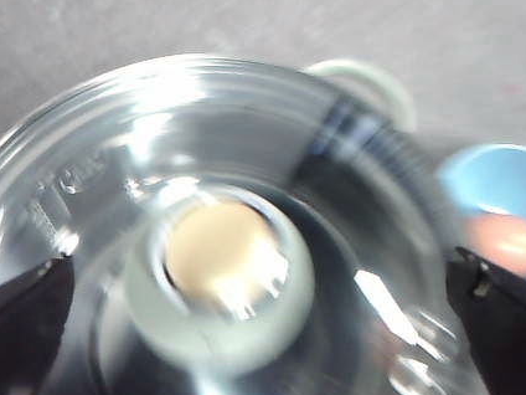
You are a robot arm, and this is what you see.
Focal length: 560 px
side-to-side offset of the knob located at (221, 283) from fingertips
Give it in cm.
Just about 1.4 centimetres left.
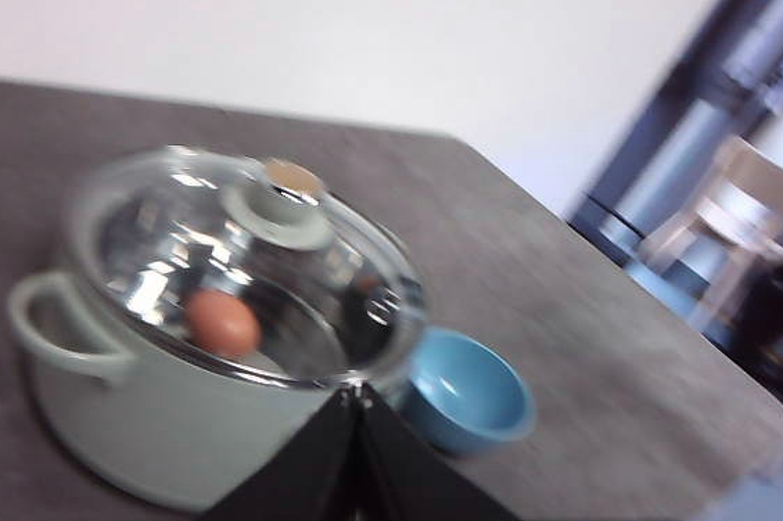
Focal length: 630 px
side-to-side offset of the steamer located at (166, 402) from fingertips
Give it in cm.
Just about 9.7 centimetres left.
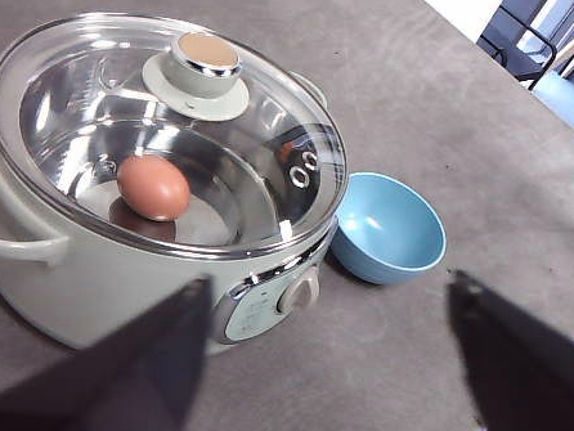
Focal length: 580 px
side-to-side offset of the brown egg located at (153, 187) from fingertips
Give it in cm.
Just about 12.6 centimetres left.
